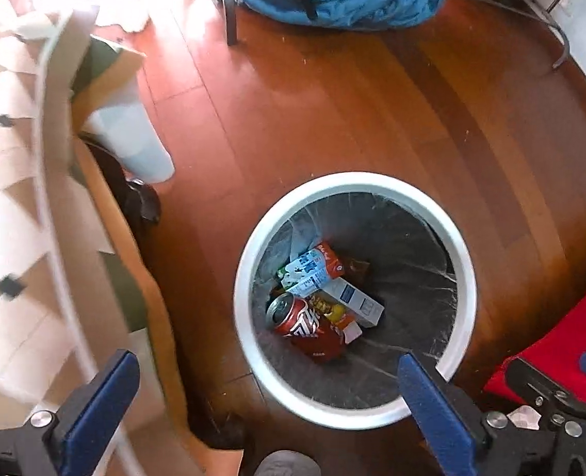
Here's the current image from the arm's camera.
Pixel (358,141) sits 626 millimeters from the camera.
Pixel (347,229) sits 396 millimeters from the camera.
Pixel (53,267) sits 140 millimeters from the camera.
Pixel (235,392) sits 489 millimeters from the camera.
